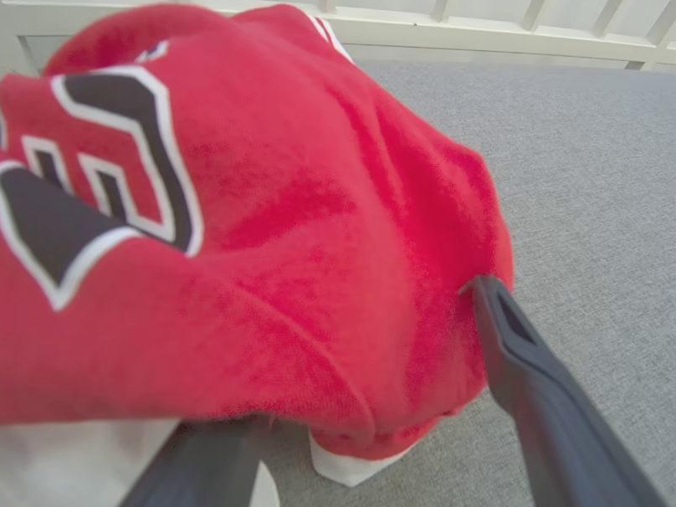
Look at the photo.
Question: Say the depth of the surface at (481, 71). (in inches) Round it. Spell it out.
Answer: Twelve inches.

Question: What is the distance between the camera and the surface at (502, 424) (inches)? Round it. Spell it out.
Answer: Six inches.

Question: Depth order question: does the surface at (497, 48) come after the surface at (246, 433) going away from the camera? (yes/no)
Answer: Yes.

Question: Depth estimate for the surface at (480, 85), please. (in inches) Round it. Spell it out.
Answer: Eleven inches.

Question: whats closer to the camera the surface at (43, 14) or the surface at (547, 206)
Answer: The surface at (547, 206).

